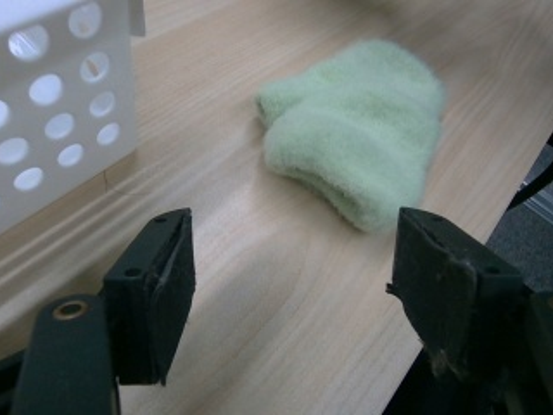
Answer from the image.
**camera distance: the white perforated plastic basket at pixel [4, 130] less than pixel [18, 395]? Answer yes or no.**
No.

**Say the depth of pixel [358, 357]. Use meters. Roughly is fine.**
0.14 m.

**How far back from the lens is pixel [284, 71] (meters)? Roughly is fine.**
Roughly 0.20 m from the viewpoint.

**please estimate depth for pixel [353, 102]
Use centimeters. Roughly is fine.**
Maybe 17 cm.

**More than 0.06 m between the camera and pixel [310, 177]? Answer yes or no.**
Yes.

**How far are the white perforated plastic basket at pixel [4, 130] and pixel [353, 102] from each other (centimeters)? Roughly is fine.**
It comes to 14 cm.

